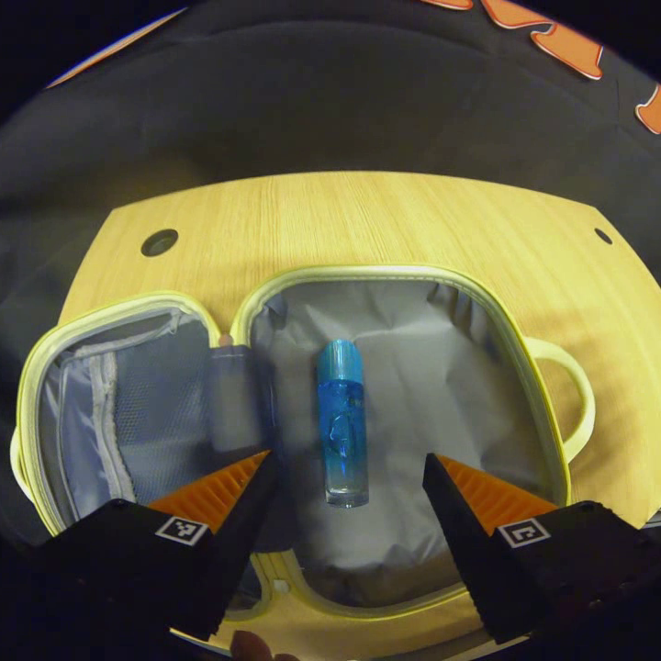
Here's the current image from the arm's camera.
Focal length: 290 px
Tell me how wide the blue bottle is. A rough figure will do.
=> 36 millimetres
Give the depth of the blue bottle relative to the camera. A rough figure will do.
=> 243 millimetres
